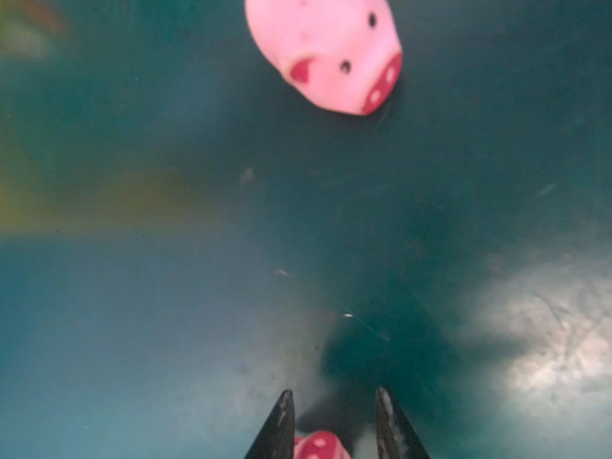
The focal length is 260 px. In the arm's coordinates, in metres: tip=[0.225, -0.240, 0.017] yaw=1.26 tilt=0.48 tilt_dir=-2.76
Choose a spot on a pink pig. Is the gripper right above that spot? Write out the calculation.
Pink pig: pixel (331, 45)
Where the gripper would land: (340, 381)
Gap right in the picture ≈ 0.006 m (as if seen from straight overhead; perspective puts the point's pixel left of the landing spot)
Gap up in the picture ≈ 0.101 m
Picture right, in the arm's axes = (cos(yaw), sin(yaw)) = (cos(1.26), sin(1.26)) = (0.306, 0.952)
Picture up, in the arm's axes = (-sin(yaw), cos(yaw)) = (-0.952, 0.306)
Move = gap right × picture right + gap up × picture up = 0.006 × (0.306, 0.952) + 0.101 × (-0.952, 0.306) = (-0.094, 0.037) m
Target = tip + move = (0.225, -0.240) + (-0.094, 0.037) = (0.131, -0.203) m
Length of the move = √((-0.094)² + 0.037²) = 0.101 m
Lined up (within 0.02 m)? 0.101 ≥ 0.02, so no
